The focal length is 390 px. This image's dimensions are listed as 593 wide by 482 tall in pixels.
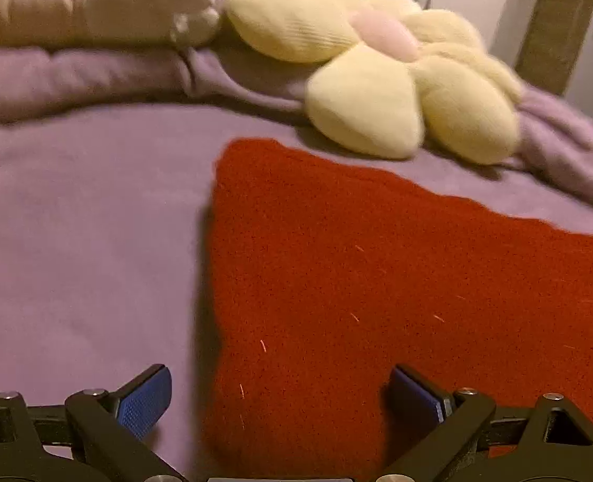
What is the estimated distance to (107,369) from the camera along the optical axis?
0.542 feet

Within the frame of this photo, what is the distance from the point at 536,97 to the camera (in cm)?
63.7

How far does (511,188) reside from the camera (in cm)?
51.6

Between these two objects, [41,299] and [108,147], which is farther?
[108,147]

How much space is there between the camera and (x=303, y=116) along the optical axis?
0.500 m

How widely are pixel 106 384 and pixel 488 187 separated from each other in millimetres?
502

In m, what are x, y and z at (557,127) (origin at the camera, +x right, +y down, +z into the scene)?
(0.485, -0.220, 0.596)

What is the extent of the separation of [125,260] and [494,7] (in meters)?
2.214

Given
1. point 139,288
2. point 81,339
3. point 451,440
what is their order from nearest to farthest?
point 451,440 < point 81,339 < point 139,288

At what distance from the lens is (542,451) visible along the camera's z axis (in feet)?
0.199

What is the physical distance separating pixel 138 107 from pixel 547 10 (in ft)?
12.812

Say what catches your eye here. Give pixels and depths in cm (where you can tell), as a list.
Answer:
- red knitted garment (409, 286)
- pale pink plush (30, 22): 36.9 cm
- yellow flower-shaped cushion (388, 85): 47.3 cm
- purple bedspread (25, 264): 20.3 cm

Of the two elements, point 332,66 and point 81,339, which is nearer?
point 81,339

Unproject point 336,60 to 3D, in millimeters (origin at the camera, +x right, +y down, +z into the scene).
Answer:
(55, -241, 487)

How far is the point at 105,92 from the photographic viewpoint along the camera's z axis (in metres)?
0.422

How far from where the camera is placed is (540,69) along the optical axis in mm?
2811

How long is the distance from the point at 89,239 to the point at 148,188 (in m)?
0.080

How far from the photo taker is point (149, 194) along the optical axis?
29.4 cm
